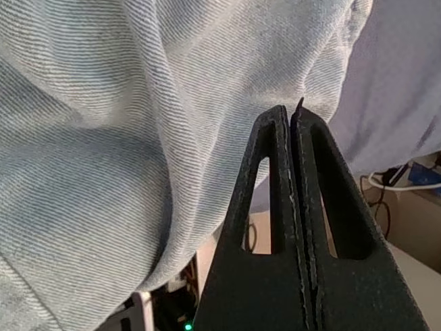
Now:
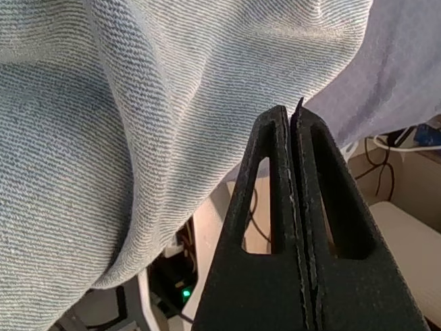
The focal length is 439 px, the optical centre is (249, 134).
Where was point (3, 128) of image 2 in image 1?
[90, 172]
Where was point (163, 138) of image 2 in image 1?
[196, 179]
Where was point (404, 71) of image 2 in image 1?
[379, 122]
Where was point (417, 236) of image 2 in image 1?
[413, 274]
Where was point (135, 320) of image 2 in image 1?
out of view
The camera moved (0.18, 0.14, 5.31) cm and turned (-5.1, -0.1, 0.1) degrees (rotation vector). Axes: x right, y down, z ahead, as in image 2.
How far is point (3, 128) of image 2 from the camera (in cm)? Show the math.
Match in image 1: (90, 172)
Lens distortion: small
With the camera's turn undone = (90, 172) rotated by (5.1, 0.1, -0.1) degrees = (91, 133)
Shift in x = 91 − 3 = 88 px
Pixels from centre = 91 − 249 = -158 px
Depth = (focal length × move right − pixels from centre × move ahead) / shift = (439 × 0.18 − (-158) × 5.31) / 88 = (79.02 − (-838.98)) / 88 = 918 / 88 = 10.4 cm
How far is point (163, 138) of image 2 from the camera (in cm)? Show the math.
Match in image 1: (196, 179)
Lens distortion: small
With the camera's turn undone = (196, 179) rotated by (5.1, 0.1, -0.1) degrees = (197, 140)
Shift in x = 197 − 163 = 34 px
Pixels from centre = 197 − 249 = -52 px
Depth = (focal length × move right − pixels from centre × move ahead) / shift = (439 × 0.18 − (-52) × 5.31) / 34 = (79.02 − (-276.12)) / 34 = 355.14 / 34 = 10.4 cm
